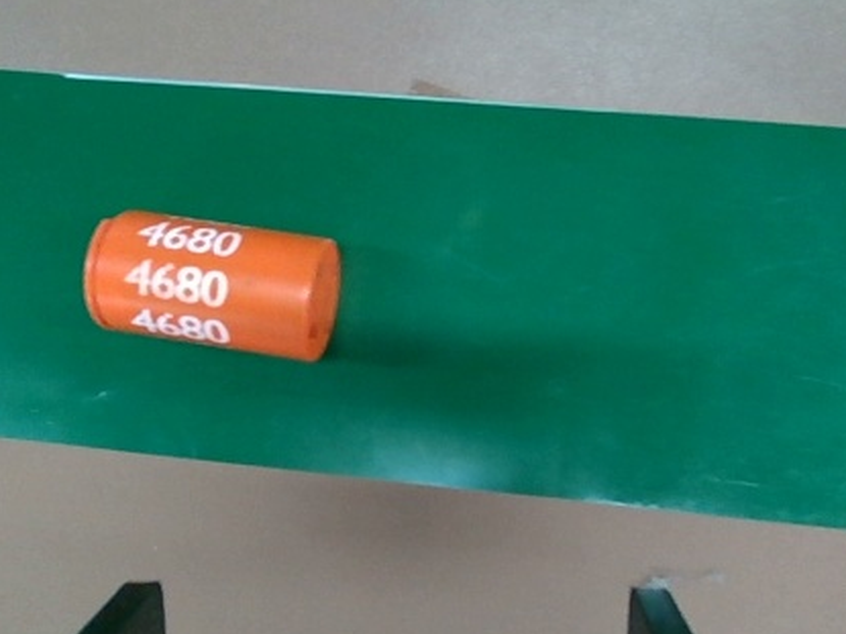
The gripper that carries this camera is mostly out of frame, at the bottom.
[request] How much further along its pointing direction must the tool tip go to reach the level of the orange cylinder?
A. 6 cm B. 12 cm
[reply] B. 12 cm
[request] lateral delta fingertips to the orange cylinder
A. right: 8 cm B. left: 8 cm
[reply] B. left: 8 cm
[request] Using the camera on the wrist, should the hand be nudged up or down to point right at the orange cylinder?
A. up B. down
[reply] A. up
